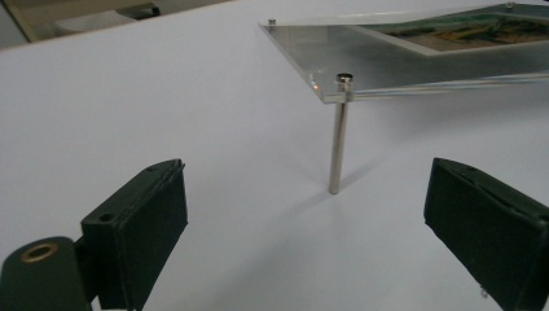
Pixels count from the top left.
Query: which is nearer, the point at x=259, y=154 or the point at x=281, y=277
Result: point at x=281, y=277
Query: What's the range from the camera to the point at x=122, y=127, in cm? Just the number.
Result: 20.8
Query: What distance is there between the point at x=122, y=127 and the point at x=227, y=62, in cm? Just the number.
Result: 11.7
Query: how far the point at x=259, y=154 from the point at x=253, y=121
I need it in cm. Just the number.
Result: 3.6
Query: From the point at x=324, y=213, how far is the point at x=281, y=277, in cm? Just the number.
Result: 4.3
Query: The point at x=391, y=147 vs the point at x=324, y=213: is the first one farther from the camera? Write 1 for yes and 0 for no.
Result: 1
